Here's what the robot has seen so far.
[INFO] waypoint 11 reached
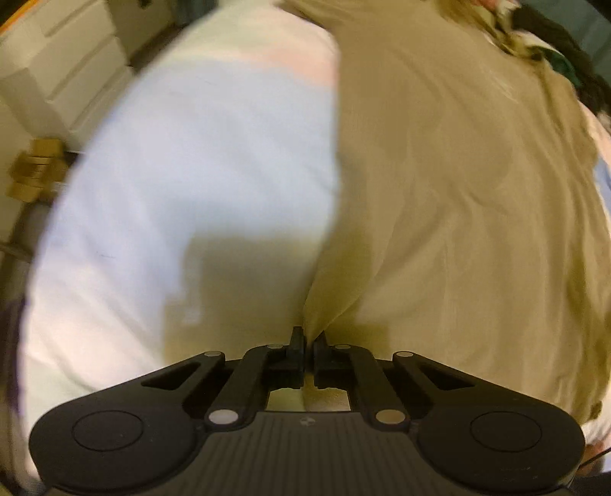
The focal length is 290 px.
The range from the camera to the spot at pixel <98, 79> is 0.62 m.
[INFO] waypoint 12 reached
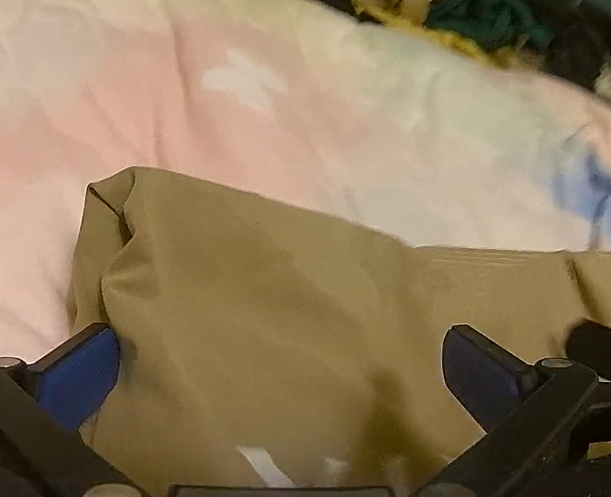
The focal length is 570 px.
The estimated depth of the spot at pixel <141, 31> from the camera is 0.37 m.
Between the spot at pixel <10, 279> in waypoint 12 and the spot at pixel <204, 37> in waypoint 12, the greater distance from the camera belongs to the spot at pixel <204, 37> in waypoint 12.
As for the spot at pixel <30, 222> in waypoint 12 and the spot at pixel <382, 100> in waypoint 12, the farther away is the spot at pixel <382, 100> in waypoint 12.
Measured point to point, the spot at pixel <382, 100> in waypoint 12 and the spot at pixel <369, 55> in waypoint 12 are 0.06 m apart.
